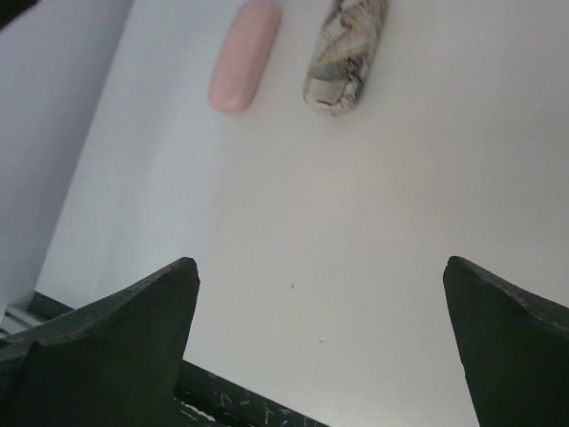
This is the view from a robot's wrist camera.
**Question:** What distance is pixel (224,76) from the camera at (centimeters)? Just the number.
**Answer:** 52.1

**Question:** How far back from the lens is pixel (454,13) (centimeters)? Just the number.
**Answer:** 38.9

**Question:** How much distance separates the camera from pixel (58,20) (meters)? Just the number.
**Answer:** 0.795

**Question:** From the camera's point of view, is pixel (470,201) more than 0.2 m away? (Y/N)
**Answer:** Y

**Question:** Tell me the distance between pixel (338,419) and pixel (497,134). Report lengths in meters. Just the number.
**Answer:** 0.282

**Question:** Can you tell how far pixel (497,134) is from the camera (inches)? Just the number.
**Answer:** 13.1

